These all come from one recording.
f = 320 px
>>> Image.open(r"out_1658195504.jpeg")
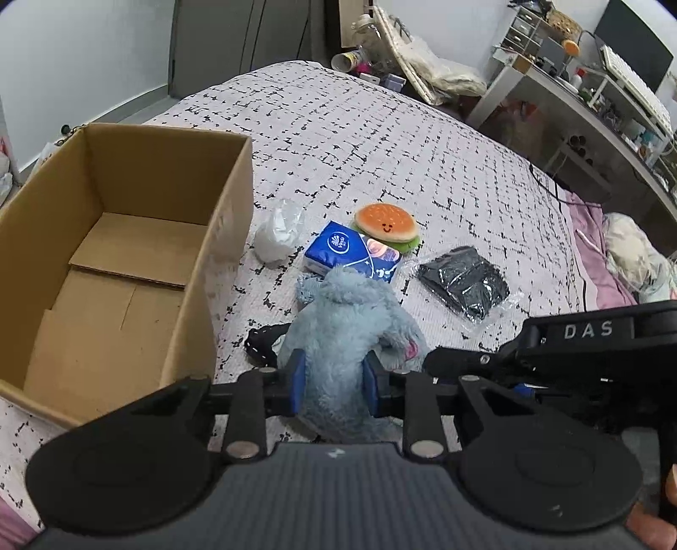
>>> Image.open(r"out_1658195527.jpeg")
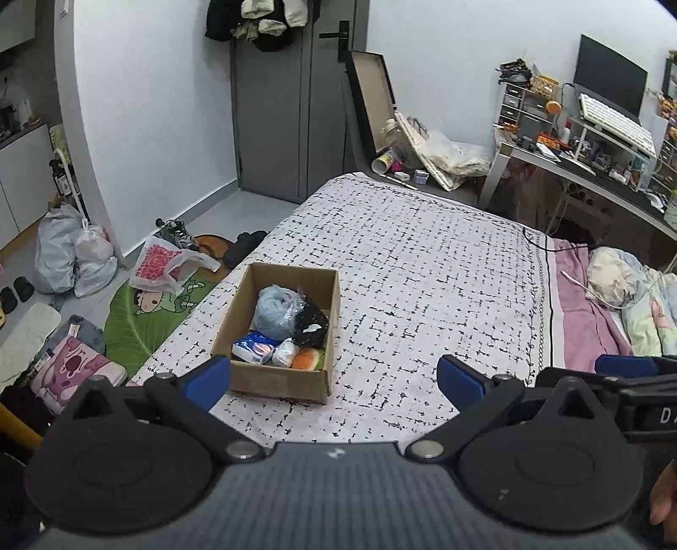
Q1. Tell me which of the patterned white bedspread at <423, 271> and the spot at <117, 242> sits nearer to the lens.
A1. The patterned white bedspread at <423, 271>

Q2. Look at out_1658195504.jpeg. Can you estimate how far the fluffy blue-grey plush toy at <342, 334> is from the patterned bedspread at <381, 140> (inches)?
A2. 14.9 inches

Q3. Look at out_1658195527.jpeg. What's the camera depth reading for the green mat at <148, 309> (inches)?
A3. 44.1 inches

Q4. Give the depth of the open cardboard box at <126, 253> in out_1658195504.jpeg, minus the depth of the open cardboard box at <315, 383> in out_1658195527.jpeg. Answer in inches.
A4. -6.8 inches

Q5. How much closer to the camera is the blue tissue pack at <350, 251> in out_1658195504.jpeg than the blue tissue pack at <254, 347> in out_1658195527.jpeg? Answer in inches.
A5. 7.7 inches

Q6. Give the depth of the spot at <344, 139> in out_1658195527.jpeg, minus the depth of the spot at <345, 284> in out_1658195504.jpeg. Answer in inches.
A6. 50.5 inches

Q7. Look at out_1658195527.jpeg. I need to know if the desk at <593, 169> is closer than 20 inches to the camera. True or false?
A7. False

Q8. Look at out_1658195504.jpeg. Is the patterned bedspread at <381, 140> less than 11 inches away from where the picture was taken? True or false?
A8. False

